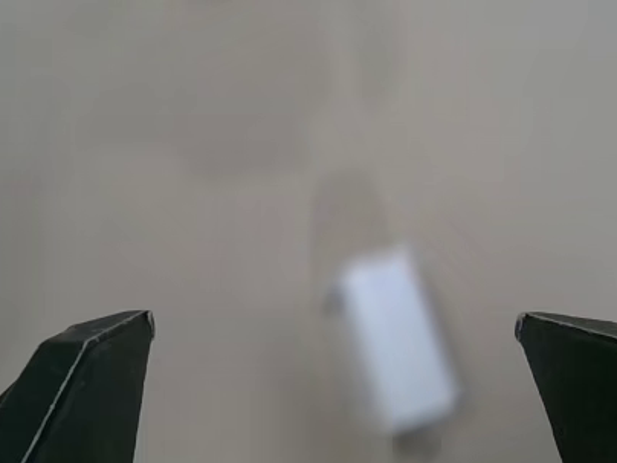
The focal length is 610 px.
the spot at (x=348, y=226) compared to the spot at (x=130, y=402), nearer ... the spot at (x=130, y=402)
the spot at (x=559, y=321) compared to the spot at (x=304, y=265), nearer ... the spot at (x=559, y=321)
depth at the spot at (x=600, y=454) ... 80 millimeters
